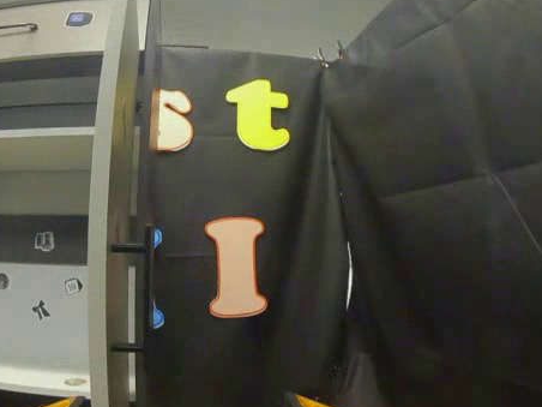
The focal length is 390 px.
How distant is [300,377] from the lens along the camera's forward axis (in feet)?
3.621

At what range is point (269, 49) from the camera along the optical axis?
148.7 cm

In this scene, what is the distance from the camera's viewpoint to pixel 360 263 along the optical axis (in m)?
1.152

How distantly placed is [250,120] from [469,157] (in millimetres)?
762

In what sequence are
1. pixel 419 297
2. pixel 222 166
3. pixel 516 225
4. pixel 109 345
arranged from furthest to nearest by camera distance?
pixel 222 166 > pixel 419 297 > pixel 516 225 > pixel 109 345

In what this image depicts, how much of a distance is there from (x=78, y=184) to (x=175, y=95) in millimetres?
586

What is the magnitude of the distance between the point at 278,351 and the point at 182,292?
37.5 centimetres

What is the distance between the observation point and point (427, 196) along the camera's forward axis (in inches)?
32.57

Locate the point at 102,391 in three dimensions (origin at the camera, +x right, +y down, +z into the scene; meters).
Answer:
(-0.127, 0.169, 0.248)

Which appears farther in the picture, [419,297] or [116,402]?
[419,297]

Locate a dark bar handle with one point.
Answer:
(149, 292)

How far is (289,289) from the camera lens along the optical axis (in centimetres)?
118.9

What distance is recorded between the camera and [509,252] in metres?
0.590

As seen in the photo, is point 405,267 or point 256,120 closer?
point 405,267

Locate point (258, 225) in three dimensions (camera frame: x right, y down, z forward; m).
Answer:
(-0.037, 0.075, 1.181)

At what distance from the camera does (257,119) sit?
127.8 centimetres

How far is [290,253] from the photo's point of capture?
122.8 centimetres

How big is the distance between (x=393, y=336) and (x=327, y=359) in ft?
0.955
